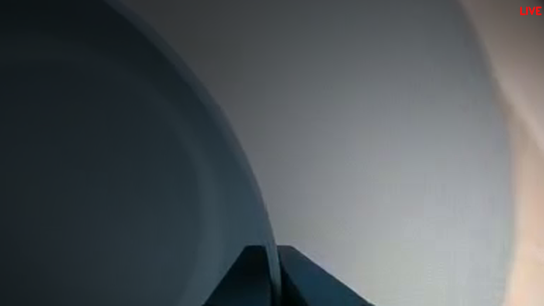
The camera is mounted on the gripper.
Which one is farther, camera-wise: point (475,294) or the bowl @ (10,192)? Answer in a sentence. I think point (475,294).
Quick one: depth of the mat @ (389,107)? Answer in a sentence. I'd estimate 21.3cm.
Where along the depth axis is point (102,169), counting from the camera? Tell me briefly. Roughly 13.3cm from the viewpoint.
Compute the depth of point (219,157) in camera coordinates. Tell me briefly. Approximately 12.9cm.
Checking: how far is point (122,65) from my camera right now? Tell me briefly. 12.9cm or so.
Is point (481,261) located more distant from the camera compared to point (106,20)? yes
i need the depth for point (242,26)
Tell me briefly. Approximately 21.9cm.
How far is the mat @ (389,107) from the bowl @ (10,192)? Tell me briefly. 15.8cm
